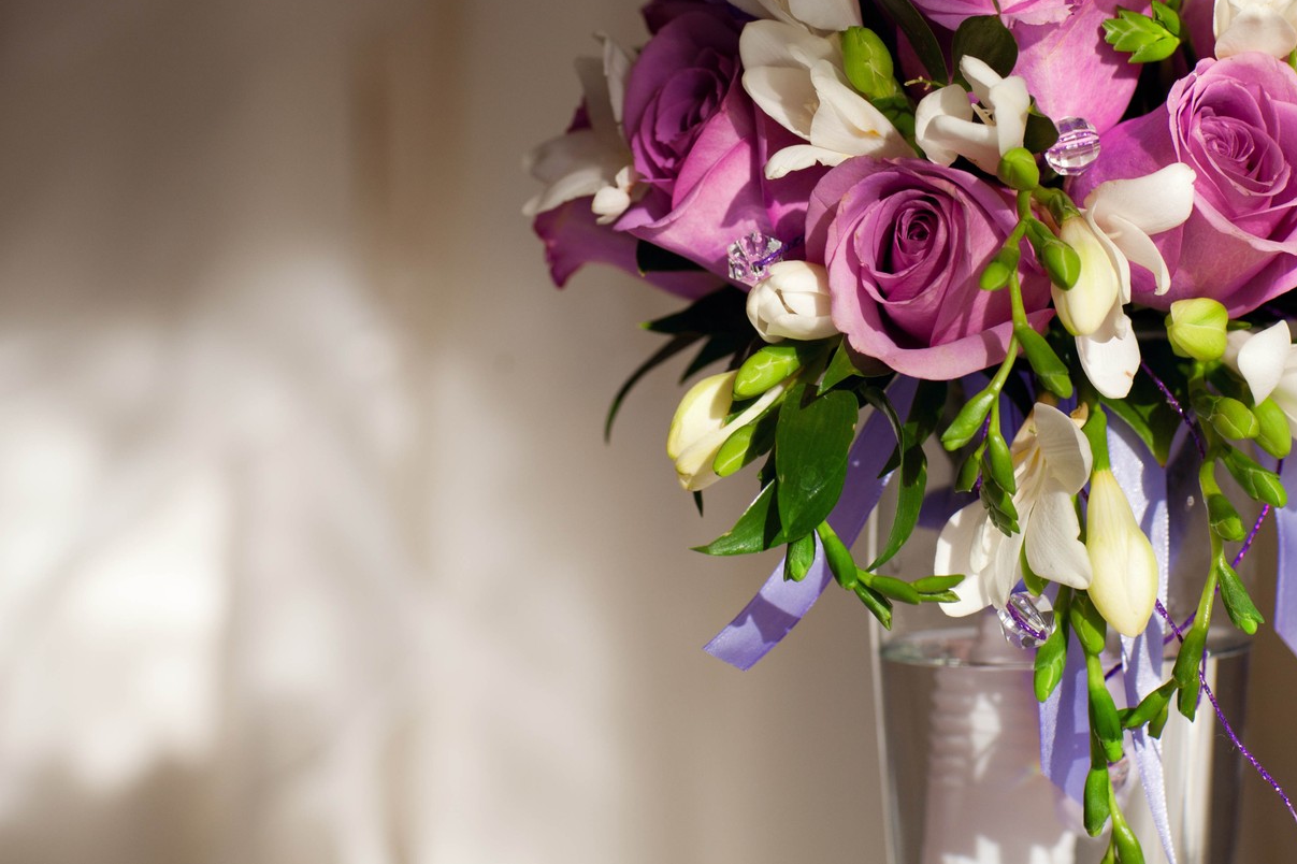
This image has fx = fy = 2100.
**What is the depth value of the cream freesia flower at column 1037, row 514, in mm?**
about 474 mm

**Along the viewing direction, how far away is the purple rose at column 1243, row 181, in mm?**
about 480 mm

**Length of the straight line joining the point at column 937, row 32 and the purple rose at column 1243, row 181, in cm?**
about 8.8 cm

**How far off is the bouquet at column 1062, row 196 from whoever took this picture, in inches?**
about 18.7 in

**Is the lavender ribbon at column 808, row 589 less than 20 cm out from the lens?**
no

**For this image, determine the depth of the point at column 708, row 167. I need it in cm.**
about 51.9 cm

